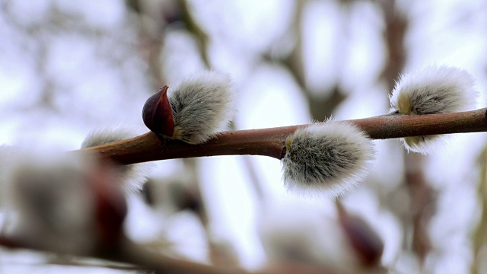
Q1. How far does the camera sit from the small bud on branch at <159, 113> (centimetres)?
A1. ~10.8 centimetres

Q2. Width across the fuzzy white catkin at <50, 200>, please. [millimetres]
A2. ~11 millimetres

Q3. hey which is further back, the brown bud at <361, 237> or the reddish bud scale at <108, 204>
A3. the brown bud

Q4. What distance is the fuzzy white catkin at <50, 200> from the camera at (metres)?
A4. ~0.080 metres

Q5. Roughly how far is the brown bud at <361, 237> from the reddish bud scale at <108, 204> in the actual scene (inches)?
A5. ~1.4 inches

